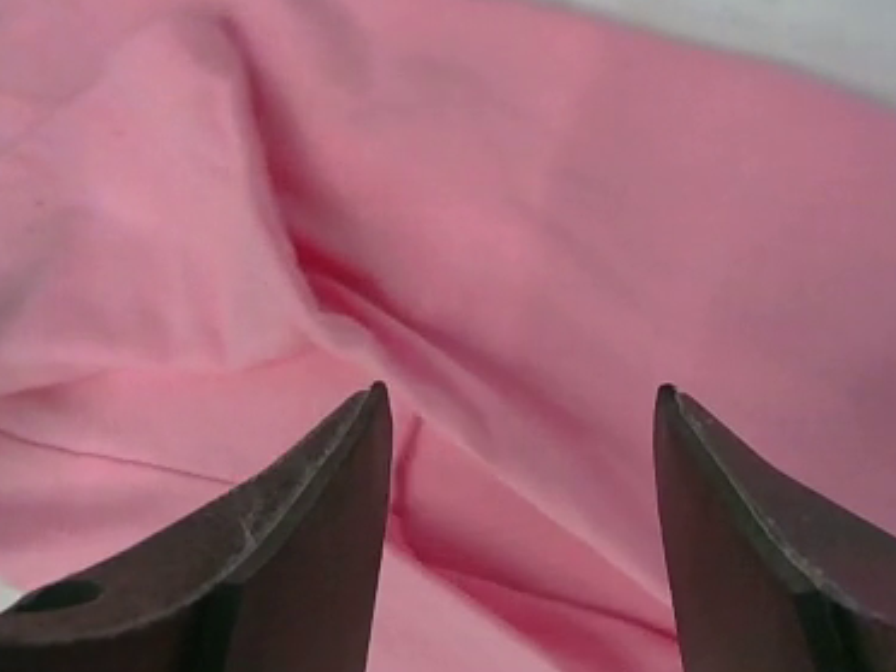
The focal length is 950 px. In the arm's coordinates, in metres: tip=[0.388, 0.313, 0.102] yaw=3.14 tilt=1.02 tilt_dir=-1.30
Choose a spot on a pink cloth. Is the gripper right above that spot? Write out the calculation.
Pink cloth: at (251, 167)
Spot straight below the gripper: (665, 401)
Error right in the picture ~ -0.110 m
Error up in the picture ~ 0.064 m
Picture right, in the arm's axes = (cos(yaw), sin(yaw)) = (cos(3.14), sin(3.14)) = (-1.000, 0.002)
Picture up, in the arm's axes = (-sin(yaw), cos(yaw)) = (-0.002, -1.000)
Move = error right * picture right + error up * picture up = -0.110 * (-1.000, 0.002) + 0.064 * (-0.002, -1.000) = (0.110, -0.064) m
Target = tip + move = (0.388, 0.313) + (0.110, -0.064) = (0.498, 0.249) m
Distance to move = sqrt(0.110**2 + (-0.064)**2) = 0.127 m
Lined up (within 0.02 m)? 0.127 >= 0.02, so no
